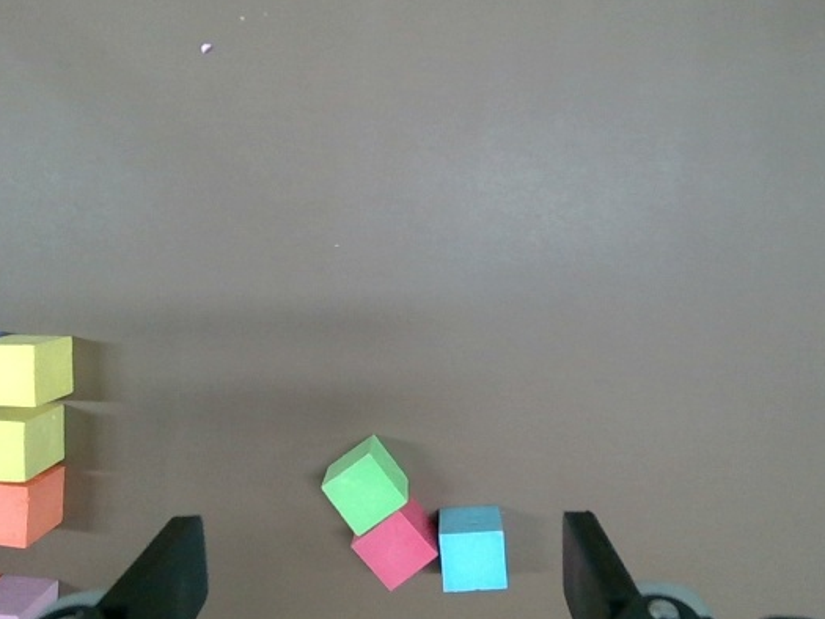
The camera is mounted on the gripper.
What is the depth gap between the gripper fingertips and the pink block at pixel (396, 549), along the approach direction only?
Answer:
0.390 metres
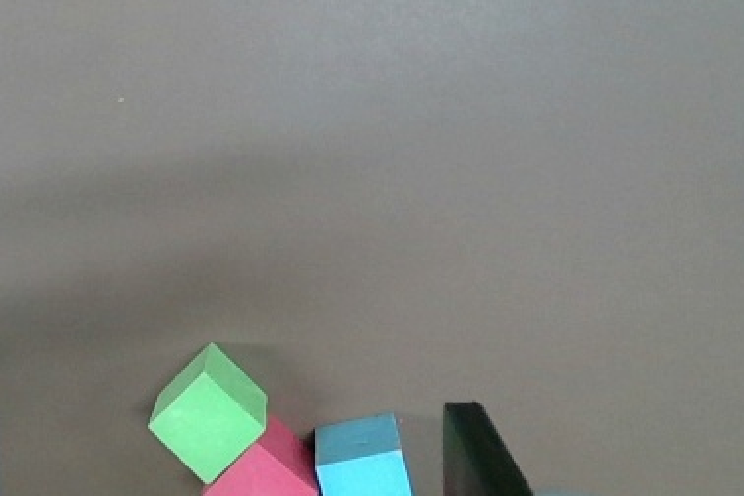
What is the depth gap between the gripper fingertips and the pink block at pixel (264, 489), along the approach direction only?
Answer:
0.344 metres
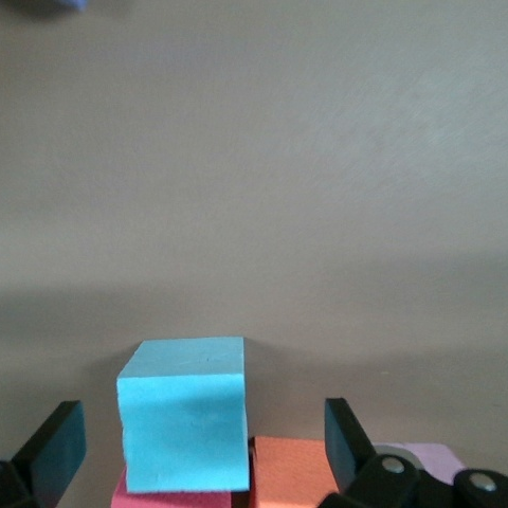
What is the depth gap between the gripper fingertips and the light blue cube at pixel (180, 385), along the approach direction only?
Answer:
0.022 metres
